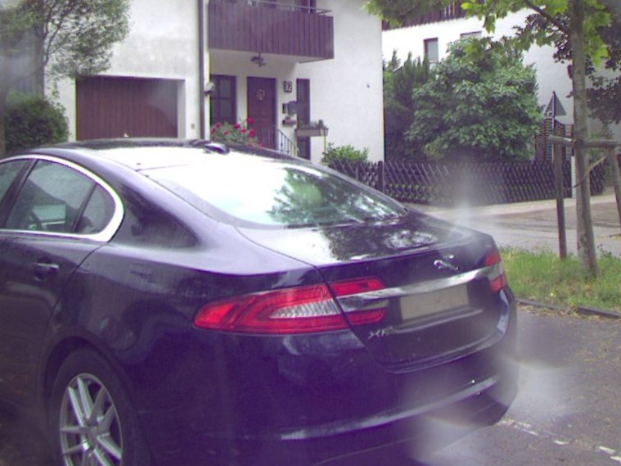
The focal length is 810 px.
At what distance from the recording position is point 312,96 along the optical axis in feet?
68.6

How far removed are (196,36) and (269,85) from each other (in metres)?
3.51

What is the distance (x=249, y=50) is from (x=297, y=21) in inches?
56.7

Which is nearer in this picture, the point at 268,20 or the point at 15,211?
the point at 15,211

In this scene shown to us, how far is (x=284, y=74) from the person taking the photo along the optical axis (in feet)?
66.2

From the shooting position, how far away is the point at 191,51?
16.9m

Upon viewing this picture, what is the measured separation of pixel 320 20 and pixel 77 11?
313 inches

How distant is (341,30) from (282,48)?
3.56m

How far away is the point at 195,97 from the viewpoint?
55.8 feet

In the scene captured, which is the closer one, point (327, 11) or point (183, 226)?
point (183, 226)

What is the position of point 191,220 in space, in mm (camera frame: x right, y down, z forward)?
(-683, -72, 4627)

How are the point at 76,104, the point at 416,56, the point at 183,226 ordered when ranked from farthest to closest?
1. the point at 416,56
2. the point at 76,104
3. the point at 183,226

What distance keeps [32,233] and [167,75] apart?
1332cm

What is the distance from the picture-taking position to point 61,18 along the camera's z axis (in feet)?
40.1

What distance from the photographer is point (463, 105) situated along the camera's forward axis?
1901 centimetres

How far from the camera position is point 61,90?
15.1m

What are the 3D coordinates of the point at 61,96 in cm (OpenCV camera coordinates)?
(-471, -248, 1505)

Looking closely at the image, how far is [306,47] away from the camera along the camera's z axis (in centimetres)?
1883

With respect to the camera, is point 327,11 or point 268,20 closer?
point 268,20

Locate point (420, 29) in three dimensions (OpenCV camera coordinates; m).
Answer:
(4.70, -8.30, 33.92)

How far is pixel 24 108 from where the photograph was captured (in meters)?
13.1

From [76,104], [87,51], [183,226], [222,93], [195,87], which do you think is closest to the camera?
[183,226]

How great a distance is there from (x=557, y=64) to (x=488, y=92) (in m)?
11.7
